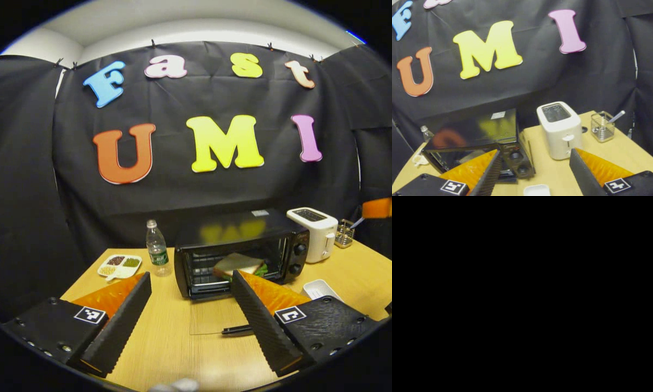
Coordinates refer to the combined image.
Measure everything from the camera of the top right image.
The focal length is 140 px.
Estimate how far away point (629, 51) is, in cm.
73.7
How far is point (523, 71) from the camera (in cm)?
73.8
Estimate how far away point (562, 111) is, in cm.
50.6
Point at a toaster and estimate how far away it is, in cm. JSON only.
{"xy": [559, 128], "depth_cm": 41.0}
